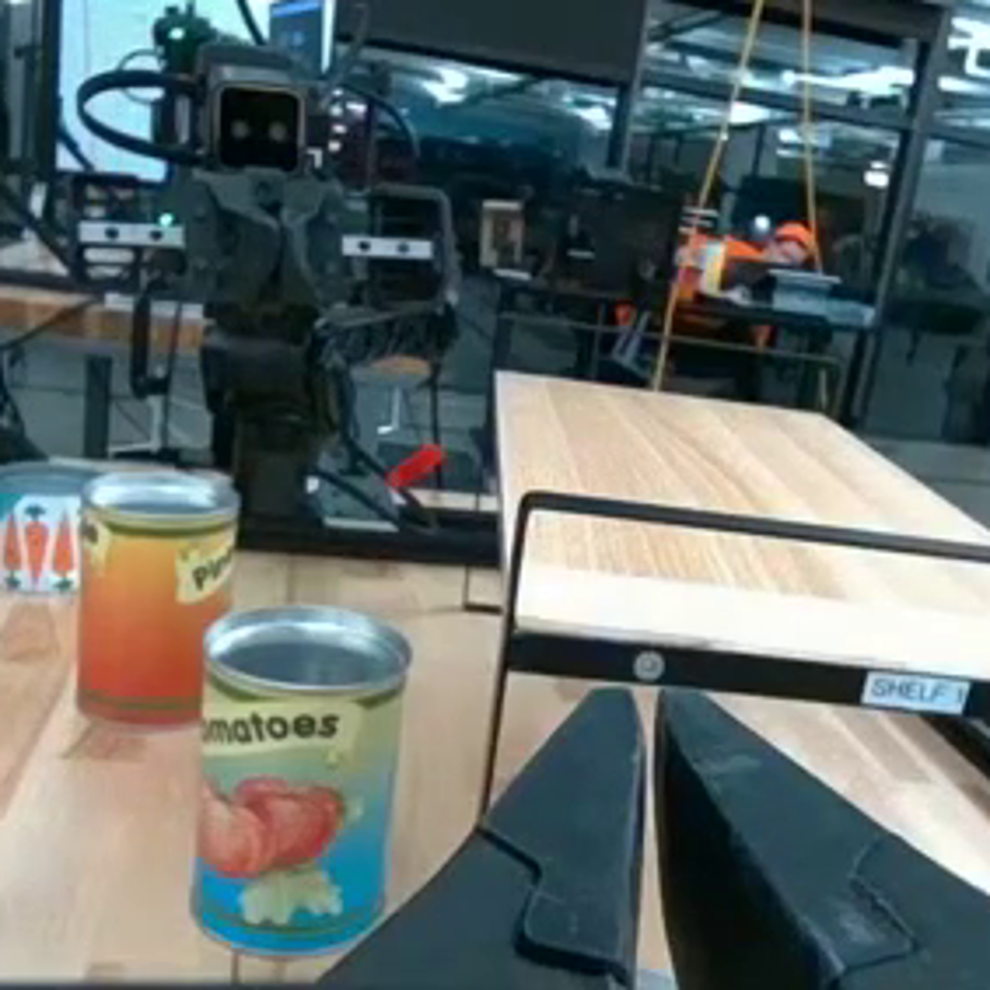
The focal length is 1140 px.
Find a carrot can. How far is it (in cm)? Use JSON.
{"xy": [159, 533], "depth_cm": 46.9}
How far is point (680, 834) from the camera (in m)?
0.090
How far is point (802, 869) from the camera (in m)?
0.070
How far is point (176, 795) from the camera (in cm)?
44.9
